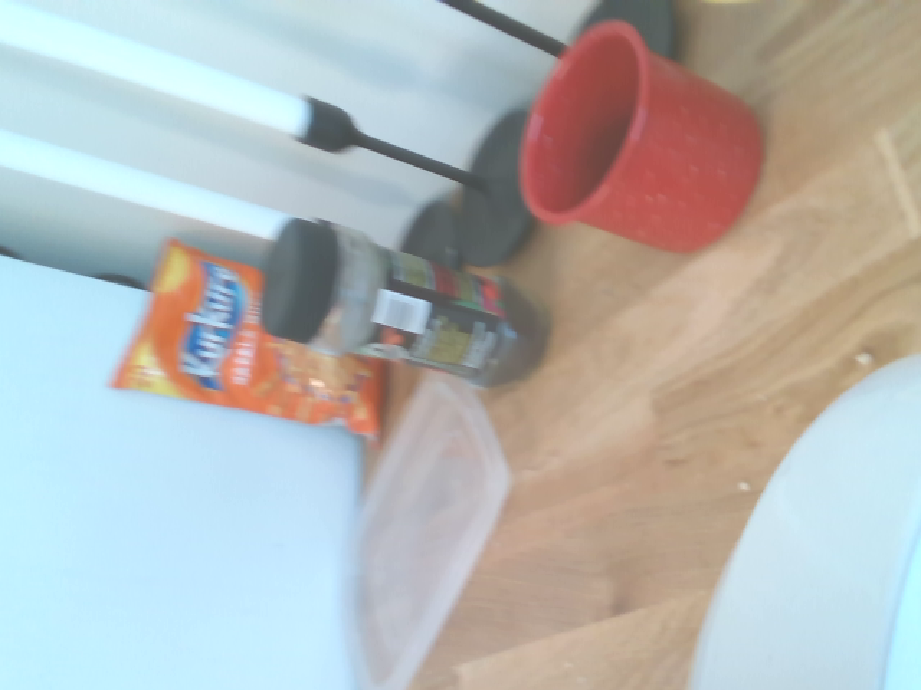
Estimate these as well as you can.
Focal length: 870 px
Q: If you nudge a selection box from the red cup to the spice jar on this image using arrow keys, do you press right or left?
(1) left
(2) right
A: 1
Q: Suppose a caption reads 'the red cup appears on the right side of the spice jar'. Is the caption in error?
(1) yes
(2) no
A: 2
Q: If you slide a card upward over the picture from the bottom, which of the red cup or the spice jar disappears later?
(1) the red cup
(2) the spice jar
A: 1
Q: From the point of view of a person staring straight into this camera, is the orange snack bag at [236, 360] toward their right or left?
(1) left
(2) right
A: 2
